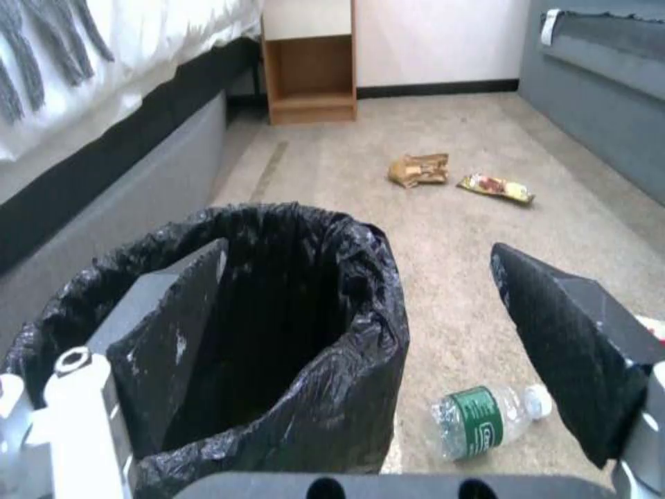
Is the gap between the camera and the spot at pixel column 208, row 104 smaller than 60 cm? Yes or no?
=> No.
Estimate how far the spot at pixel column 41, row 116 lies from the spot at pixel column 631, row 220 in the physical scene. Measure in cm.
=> The estimated distance from the spot at pixel column 41, row 116 to the spot at pixel column 631, row 220 is 117.5 cm.
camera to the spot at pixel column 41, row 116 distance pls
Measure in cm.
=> In camera coordinates, the spot at pixel column 41, row 116 has a depth of 41.8 cm.
